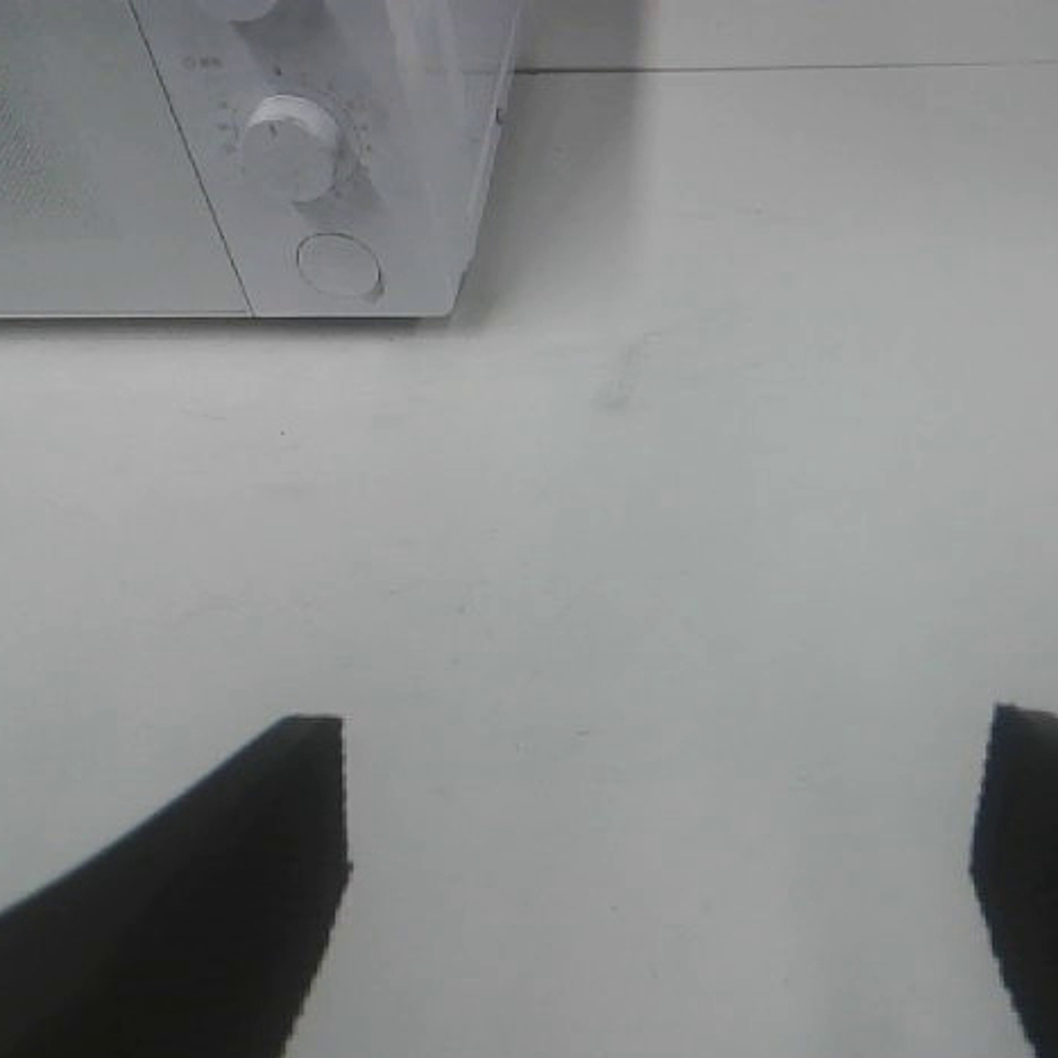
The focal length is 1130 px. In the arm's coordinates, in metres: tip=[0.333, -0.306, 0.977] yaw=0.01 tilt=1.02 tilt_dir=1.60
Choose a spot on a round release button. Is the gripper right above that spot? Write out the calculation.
Round release button: pixel (336, 266)
Spot straight below the gripper: below the image
Error right in the image ≈ -0.144 m
Error up in the image ≈ 0.341 m
Image right, in the arm's axes = (cos(yaw), sin(yaw)) = (cos(0.01), sin(0.01)) = (1.000, 0.010)
Image up, in the arm's axes = (-sin(yaw), cos(yaw)) = (-0.010, 1.000)
Move = error right × image right + error up × image up = -0.144 × (1.000, 0.010) + 0.341 × (-0.010, 1.000) = (-0.147, 0.340) m
New position = tip + move = (0.333, -0.306) + (-0.147, 0.340) = (0.186, 0.034) m
Distance to move = √((-0.147)² + 0.340²) = 0.370 m
Lined up (within 0.02 m)? 0.370 ≥ 0.02, so no
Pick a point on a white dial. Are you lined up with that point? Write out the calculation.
White dial: pixel (291, 146)
Spot straight below the gripper: below the image
Error right in the image ≈ -0.141 m
Error up in the image ≈ 0.328 m
Image right, in the arm's axes = (cos(yaw), sin(yaw)) = (cos(0.01), sin(0.01)) = (1.000, 0.010)
Image up, in the arm's axes = (-sin(yaw), cos(yaw)) = (-0.010, 1.000)
Move = error right × image right + error up × image up = -0.141 × (1.000, 0.010) + 0.328 × (-0.010, 1.000) = (-0.144, 0.327) m
New position = tip + move = (0.333, -0.306) + (-0.144, 0.327) = (0.189, 0.021) m
Distance to move = √((-0.144)² + 0.327²) = 0.357 m
Lined up (within 0.02 m)? 0.357 ≥ 0.02, so no
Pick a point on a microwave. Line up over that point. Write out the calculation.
Microwave: pixel (150, 157)
Spot straight below the gripper: below the image
Error right in the image ≈ -0.207 m
Error up in the image ≈ 0.348 m
Image right, in the arm's axes = (cos(yaw), sin(yaw)) = (cos(0.01), sin(0.01)) = (1.000, 0.010)
Image up, in the arm's axes = (-sin(yaw), cos(yaw)) = (-0.010, 1.000)
Move = error right × image right + error up × image up = -0.207 × (1.000, 0.010) + 0.348 × (-0.010, 1.000) = (-0.210, 0.346) m
New position = tip + move = (0.333, -0.306) + (-0.210, 0.346) = (0.123, 0.040) m
Distance to move = √((-0.210)² + 0.346²) = 0.405 m
Lined up to begin with (within 0.02 m)? 0.405 ≥ 0.02, so no
